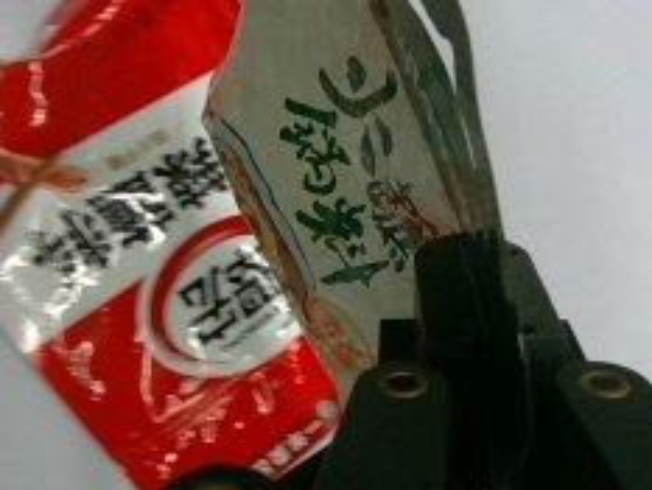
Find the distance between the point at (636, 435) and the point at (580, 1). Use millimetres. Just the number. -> 361
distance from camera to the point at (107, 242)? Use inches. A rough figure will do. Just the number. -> 10
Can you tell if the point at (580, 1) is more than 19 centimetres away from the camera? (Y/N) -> Y
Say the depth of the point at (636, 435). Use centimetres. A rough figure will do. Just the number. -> 6
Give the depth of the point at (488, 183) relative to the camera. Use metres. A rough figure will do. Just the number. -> 0.08
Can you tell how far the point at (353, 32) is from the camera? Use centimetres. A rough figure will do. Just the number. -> 10
